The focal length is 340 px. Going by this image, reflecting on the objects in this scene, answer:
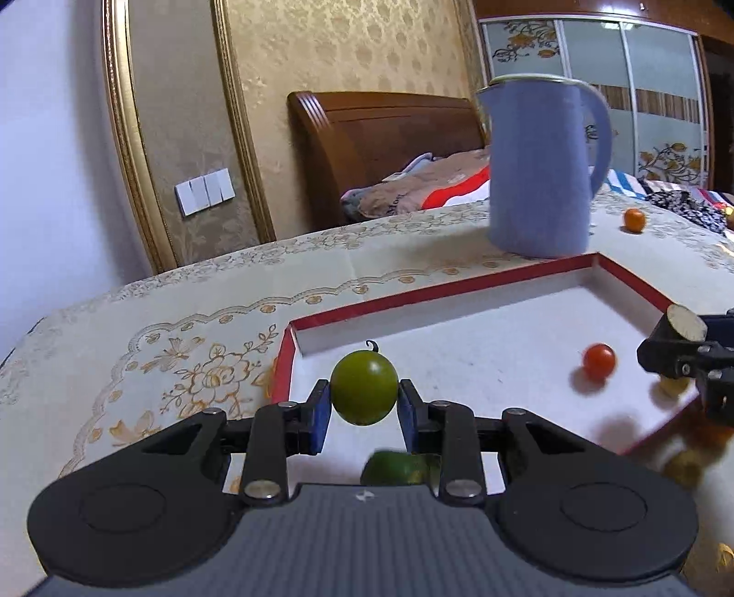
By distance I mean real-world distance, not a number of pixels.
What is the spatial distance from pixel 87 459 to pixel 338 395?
24.6 cm

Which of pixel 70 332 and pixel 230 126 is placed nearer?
pixel 70 332

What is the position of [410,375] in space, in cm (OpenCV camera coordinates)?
(3.4, 5.1, 24.7)

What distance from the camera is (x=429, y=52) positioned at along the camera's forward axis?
175.1 cm

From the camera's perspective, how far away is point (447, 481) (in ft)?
0.206

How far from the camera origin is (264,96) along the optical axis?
96.9cm

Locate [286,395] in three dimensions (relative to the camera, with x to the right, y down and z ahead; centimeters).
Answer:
(-5.2, 6.0, 21.9)

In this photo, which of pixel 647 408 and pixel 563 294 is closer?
pixel 647 408

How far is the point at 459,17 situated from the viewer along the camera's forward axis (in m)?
1.987

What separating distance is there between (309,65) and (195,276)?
1.048 metres

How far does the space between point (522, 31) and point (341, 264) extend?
3.670 meters

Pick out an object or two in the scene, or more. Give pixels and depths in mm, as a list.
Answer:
- red cherry tomato [599, 360]: 192 mm
- red tray [413, 293]: 286 mm
- green tomato [364, 387]: 139 mm

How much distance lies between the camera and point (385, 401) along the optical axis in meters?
0.141

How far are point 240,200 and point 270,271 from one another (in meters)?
0.591

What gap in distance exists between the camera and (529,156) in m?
0.351

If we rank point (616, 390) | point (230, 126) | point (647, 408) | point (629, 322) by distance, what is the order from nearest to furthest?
point (647, 408) < point (616, 390) < point (629, 322) < point (230, 126)

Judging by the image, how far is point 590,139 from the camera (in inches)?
100.75

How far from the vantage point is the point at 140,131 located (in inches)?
25.43
